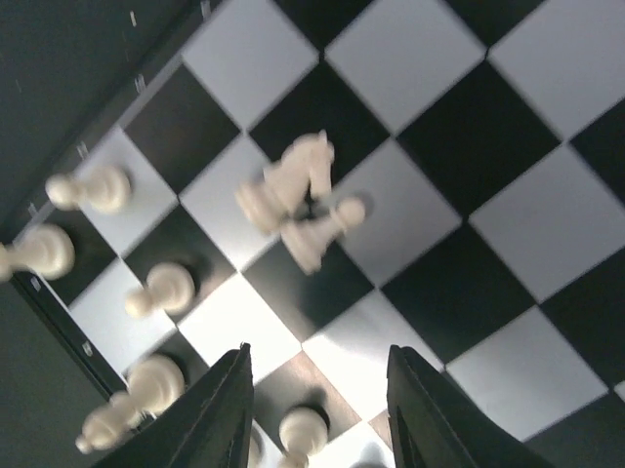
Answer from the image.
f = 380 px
Distance, the board near (508, 224) to the stray pawn near (317, 233)? Round it. roughly 2 inches
Could you figure out which of the stray pawn near (317, 233) and the point at (52, 391) is farther away? the point at (52, 391)
Could you estimate how far the point at (533, 318) is from the camera? Round it. roughly 4 inches
closest to cam between the point at (199, 412) and the board near (508, 224)? the point at (199, 412)
When you look at this picture and think about how far things are from the camera, which would you say is nearer, the point at (219, 241) or the point at (580, 262)? the point at (580, 262)
What's the depth of the knight near (291, 179) in this frame? Round it. roughly 4 inches
Could you check if the point at (467, 162) is closer to the camera than 2 inches? no
Would you say the point at (621, 348) lies more than 8 inches from where the camera is? no
